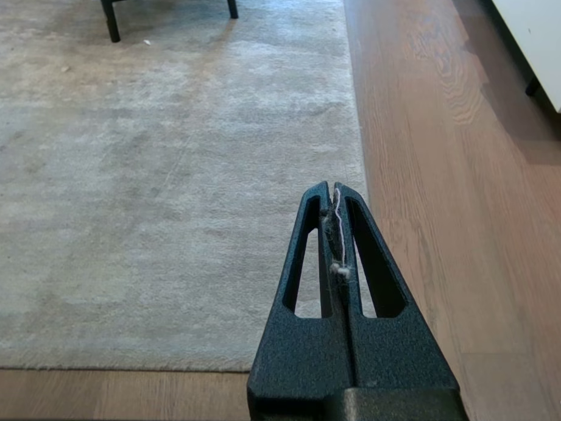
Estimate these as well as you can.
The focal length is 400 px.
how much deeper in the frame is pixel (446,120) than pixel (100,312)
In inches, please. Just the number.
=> 13.1
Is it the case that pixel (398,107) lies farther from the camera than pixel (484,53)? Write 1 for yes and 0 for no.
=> 0
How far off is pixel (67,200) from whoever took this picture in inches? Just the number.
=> 35.9
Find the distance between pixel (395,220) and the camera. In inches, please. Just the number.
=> 34.9
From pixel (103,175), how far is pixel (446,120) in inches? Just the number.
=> 35.5
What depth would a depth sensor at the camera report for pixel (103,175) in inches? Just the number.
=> 37.6
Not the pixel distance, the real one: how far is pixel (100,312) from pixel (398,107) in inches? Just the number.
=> 35.5
